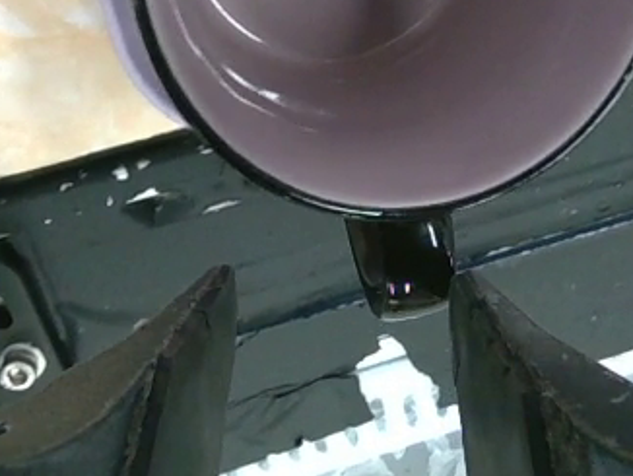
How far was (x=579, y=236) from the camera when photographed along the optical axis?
245 mm

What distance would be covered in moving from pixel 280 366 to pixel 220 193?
0.06 m

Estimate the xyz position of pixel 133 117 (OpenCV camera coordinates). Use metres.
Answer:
(-0.049, -0.033, 0.204)

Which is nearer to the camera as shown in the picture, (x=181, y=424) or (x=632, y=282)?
(x=181, y=424)

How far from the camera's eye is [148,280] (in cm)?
22.6

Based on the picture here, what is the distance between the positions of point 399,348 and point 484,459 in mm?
142

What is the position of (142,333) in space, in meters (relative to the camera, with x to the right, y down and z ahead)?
(-0.024, 0.013, 0.107)

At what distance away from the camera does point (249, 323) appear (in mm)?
238

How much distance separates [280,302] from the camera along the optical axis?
0.24 metres

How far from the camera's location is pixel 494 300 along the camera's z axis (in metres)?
0.12

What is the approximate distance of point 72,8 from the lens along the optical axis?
188 millimetres

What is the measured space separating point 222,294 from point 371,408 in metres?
0.14

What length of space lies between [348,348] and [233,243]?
0.05m

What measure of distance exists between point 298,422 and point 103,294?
0.08m

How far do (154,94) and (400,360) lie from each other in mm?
118

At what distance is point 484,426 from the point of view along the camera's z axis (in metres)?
0.11

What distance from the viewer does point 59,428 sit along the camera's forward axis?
0.07m

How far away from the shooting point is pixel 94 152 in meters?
0.21

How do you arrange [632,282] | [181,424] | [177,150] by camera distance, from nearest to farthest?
[181,424]
[177,150]
[632,282]

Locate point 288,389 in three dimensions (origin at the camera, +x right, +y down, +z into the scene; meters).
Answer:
(-0.009, 0.049, 0.251)

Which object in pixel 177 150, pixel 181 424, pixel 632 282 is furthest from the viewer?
pixel 632 282
